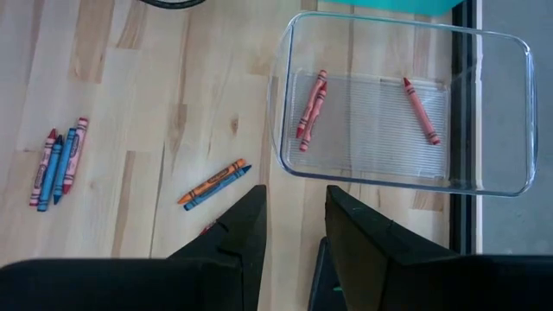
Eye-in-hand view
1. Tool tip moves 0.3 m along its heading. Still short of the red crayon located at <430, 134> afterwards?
no
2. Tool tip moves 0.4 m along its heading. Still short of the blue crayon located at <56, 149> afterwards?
no
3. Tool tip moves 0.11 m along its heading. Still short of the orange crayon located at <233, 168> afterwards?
yes
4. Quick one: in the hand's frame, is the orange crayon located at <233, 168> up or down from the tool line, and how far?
It's 0.078 m down.
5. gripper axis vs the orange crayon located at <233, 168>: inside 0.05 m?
no
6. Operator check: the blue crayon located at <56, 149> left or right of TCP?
That's left.
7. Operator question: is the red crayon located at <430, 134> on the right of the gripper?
yes
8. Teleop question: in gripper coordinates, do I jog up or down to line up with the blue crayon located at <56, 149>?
Go down.
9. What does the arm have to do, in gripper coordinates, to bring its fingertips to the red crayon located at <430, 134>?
Move 0.187 m right, 0.045 m down and 0.243 m forward.
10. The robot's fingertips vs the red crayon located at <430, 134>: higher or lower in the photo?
In the photo, the robot's fingertips appear lower than the red crayon located at <430, 134>.
